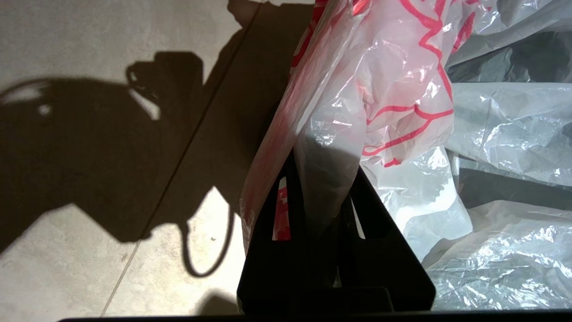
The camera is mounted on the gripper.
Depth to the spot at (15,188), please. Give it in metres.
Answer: Roughly 0.313 m.
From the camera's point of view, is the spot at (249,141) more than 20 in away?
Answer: No
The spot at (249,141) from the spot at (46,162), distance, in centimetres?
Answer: That's roughly 22.4 cm.
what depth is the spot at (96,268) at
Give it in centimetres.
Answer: The depth is 33.5 cm.
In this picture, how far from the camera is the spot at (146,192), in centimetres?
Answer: 34.4 cm, roughly.
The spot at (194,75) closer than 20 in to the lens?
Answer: Yes
